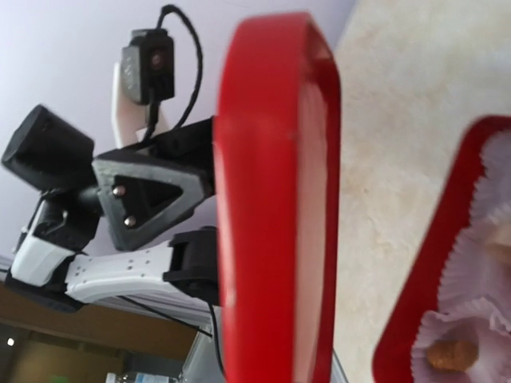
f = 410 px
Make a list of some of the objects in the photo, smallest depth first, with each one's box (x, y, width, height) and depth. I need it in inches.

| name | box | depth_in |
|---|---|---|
| white paper cup | [411, 298, 100, 85] | 9.3 |
| brown chocolate candy | [426, 341, 52, 31] | 9.4 |
| white paper cup | [470, 132, 41, 91] | 9.5 |
| white paper cup | [438, 204, 73, 115] | 9.9 |
| red tray | [373, 116, 138, 267] | 10.0 |

